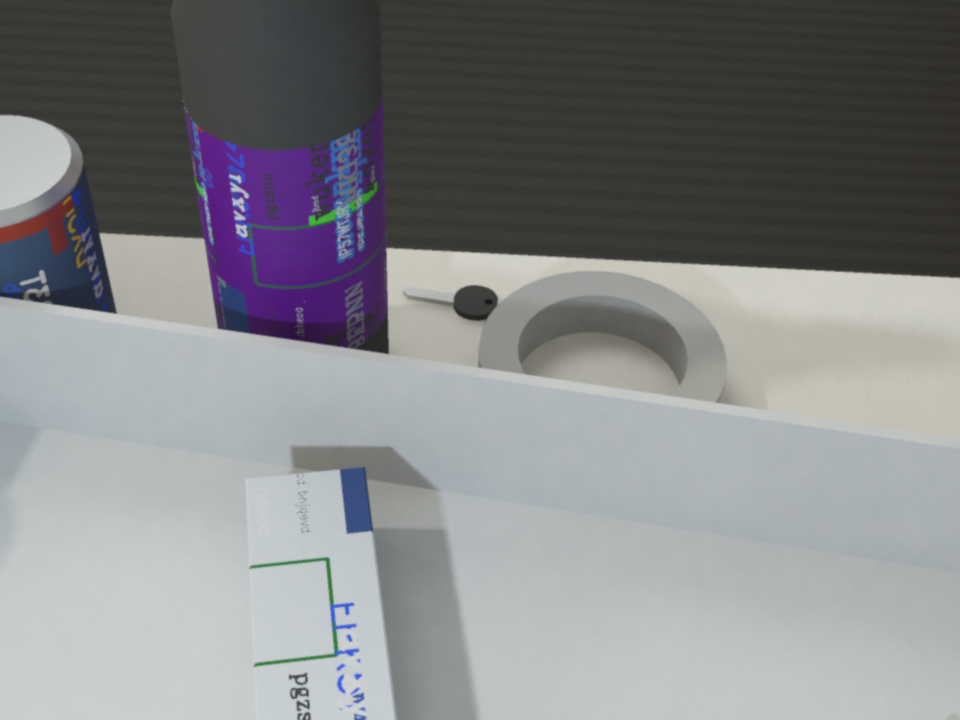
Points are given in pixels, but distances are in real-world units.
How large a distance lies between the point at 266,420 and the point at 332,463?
0.112 ft

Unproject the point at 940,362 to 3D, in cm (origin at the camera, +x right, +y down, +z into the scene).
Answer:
(21.8, 0.1, 64.1)

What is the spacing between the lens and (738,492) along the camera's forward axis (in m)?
0.541

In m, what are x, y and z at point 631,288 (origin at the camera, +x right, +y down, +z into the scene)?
(0.071, -0.034, 0.636)

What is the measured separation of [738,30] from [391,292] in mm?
1954

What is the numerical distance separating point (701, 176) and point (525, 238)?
327mm

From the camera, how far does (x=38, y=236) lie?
21.29 inches

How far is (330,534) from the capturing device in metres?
0.506

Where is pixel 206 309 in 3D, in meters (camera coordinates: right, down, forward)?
(-0.132, -0.024, 0.652)

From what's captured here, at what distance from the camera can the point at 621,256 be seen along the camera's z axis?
2.008 meters

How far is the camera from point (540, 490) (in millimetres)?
561

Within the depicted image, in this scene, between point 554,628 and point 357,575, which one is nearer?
point 357,575

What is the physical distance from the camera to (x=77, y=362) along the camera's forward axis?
55.7 cm

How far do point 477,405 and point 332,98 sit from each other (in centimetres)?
13.1

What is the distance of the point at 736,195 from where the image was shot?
2119mm

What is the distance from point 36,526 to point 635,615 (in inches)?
9.65

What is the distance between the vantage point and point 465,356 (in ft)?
2.083

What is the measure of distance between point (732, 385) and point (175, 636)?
274 millimetres

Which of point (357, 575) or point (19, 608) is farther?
point (19, 608)

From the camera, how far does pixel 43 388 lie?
22.55 inches
